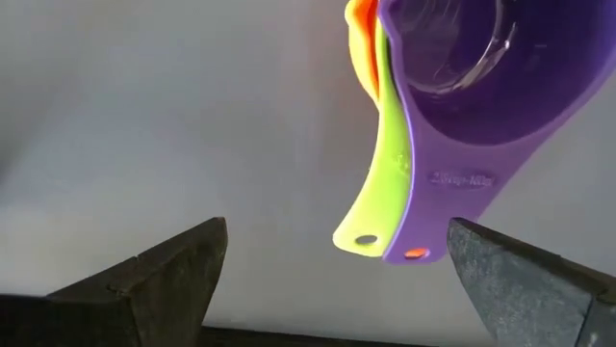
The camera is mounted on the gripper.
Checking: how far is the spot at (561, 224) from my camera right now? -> It's about 206 millimeters away.
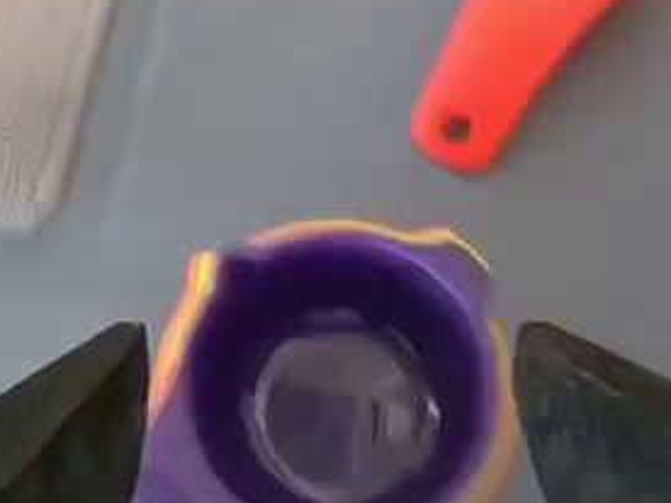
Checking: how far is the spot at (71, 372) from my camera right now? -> It's about 86 millimeters away.
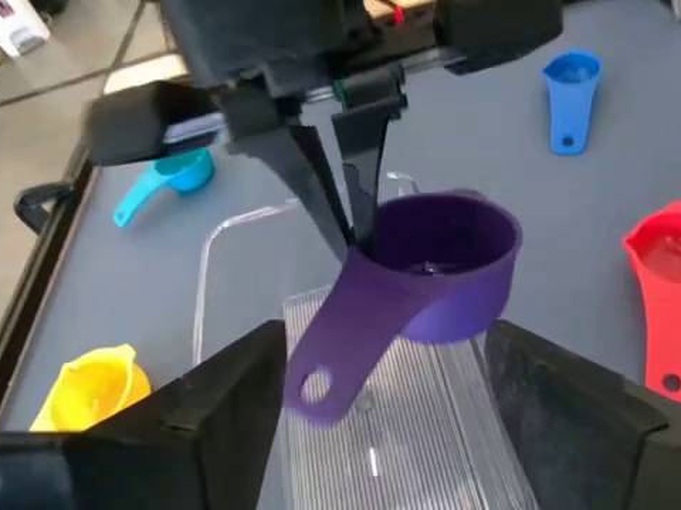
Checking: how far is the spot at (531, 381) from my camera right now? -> It's about 84 millimeters away.
